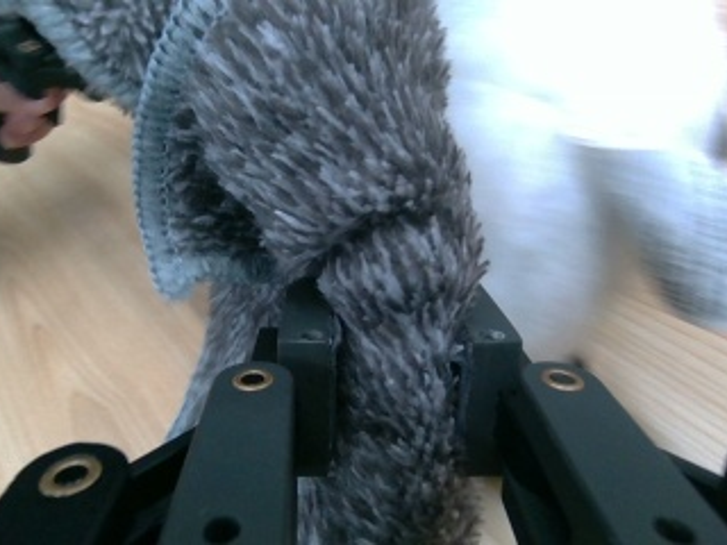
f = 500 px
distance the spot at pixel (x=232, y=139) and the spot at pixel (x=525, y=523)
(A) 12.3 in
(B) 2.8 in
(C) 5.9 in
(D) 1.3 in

(B) 2.8 in

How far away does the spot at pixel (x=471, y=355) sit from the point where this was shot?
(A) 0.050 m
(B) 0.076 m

(B) 0.076 m

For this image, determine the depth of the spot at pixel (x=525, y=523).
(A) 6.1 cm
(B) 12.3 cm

(A) 6.1 cm

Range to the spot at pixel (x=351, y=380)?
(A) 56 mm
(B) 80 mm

(B) 80 mm

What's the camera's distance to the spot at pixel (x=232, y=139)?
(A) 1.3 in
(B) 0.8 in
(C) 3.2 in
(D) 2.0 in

(C) 3.2 in

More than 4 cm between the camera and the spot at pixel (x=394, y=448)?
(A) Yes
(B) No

(A) Yes

